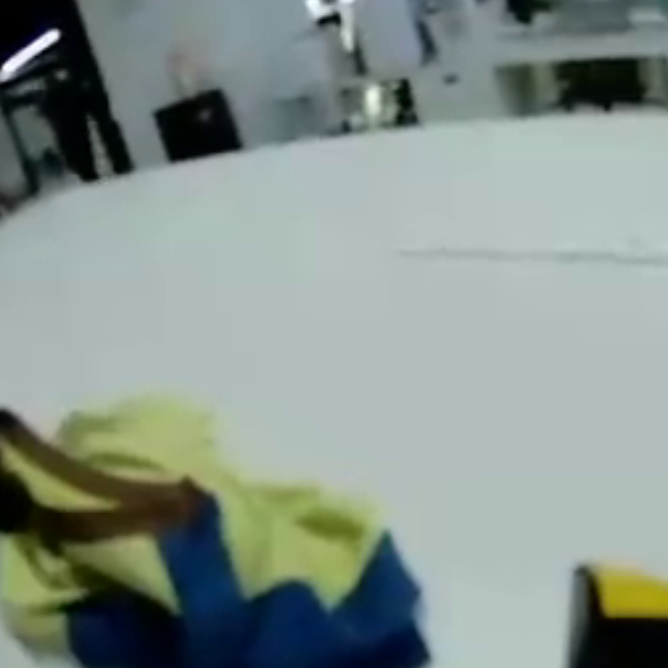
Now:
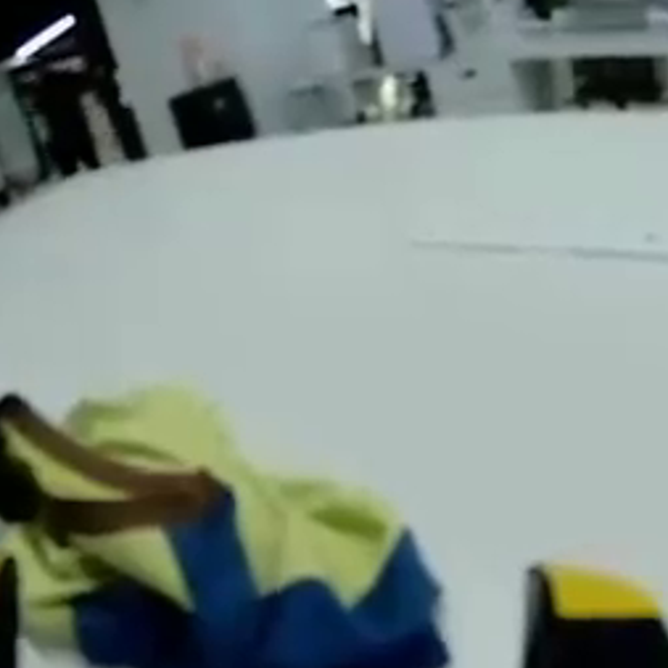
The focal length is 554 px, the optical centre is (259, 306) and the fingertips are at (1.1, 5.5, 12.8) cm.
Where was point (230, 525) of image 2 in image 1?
[215, 531]
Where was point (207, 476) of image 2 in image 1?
[191, 485]
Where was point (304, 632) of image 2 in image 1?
[289, 633]
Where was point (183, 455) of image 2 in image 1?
[169, 465]
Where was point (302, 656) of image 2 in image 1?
[287, 656]
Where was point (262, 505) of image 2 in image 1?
[247, 511]
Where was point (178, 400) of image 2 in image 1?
[166, 411]
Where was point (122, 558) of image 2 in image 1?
[112, 565]
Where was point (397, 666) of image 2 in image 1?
[379, 665]
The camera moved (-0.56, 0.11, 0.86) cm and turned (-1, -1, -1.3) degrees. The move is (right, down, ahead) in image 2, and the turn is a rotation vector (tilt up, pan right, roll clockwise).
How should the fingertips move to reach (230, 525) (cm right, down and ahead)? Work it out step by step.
In image 1: (215, 531)
Lens distortion: too large to triangulate
Depth ≈ 23.2 cm
Right of the camera ≈ -1.3 cm
Down from the camera ≈ 9.7 cm
From the fingertips = (right, down, depth) - fingertips = (-1.3, 9.7, 23.2) - (1.1, 5.5, 12.8) = (-2.4, 4.2, 10.4) cm
Between the fingers? no
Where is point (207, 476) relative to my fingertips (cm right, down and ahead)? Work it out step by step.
In image 1: (191, 485)
Lens distortion: small
Without the rotation = (191, 485) rotated by (1, 1, 1.3) degrees = (197, 473)
Shift in x = 197 - 207 = -10 px
Pixels from centre = 197 - 259 = -62 px
Depth = (focal length * move right - pixels from centre * move ahead) / shift = (554 * (-0.56) - (-62) * 0.86) / (-10) = (-310.24 - (-53.32)) / (-10) = -256.92 / (-10) = 25.7 cm
Right of the camera ≈ -2.5 cm
Down from the camera ≈ 8.2 cm
From the fingertips = (right, down, depth) - fingertips = (-2.5, 8.2, 25.7) - (1.1, 5.5, 12.8) = (-3.6, 2.7, 12.9) cm
Between the fingers? no
